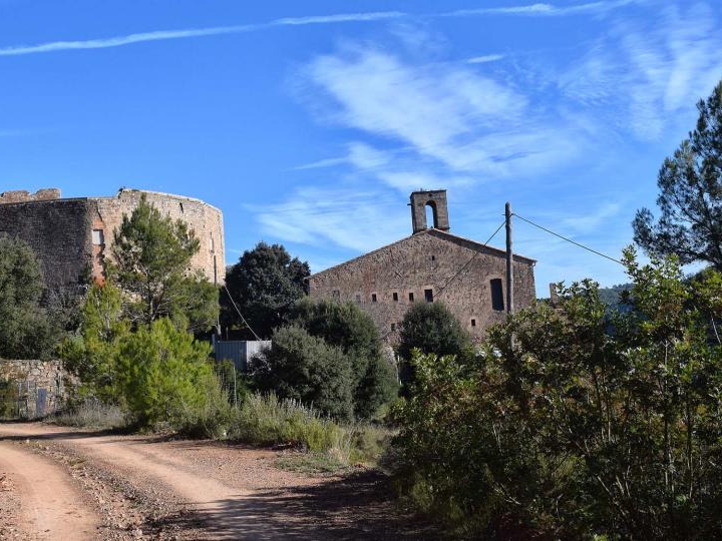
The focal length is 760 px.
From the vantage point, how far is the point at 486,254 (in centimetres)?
4510

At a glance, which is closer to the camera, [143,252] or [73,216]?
[143,252]

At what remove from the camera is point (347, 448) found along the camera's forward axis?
44.7 ft

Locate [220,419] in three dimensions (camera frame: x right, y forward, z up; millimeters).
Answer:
(-2936, 15633, -3102)

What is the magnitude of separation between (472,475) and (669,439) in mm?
2405

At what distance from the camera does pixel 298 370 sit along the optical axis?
93.3 feet

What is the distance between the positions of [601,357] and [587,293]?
2.25 feet

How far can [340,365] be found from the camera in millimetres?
28931

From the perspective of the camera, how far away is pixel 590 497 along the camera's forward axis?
18.2 ft

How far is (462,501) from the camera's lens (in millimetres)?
7569

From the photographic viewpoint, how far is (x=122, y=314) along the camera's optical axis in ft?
113

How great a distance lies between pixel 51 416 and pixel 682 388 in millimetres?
21381

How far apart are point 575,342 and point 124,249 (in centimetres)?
3181

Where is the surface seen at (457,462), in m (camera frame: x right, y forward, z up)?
(0.97, 7.63, -1.93)

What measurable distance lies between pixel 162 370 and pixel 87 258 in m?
27.5

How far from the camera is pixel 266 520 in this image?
26.6 ft

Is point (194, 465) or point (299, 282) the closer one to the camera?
point (194, 465)

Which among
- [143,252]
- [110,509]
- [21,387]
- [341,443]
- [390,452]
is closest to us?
[110,509]

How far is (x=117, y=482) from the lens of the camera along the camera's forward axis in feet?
34.7

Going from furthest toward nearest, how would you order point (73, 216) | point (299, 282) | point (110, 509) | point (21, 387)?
1. point (299, 282)
2. point (73, 216)
3. point (21, 387)
4. point (110, 509)

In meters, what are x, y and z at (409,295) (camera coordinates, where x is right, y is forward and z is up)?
(2.88, 45.21, -1.46)

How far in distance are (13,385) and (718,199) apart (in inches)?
995
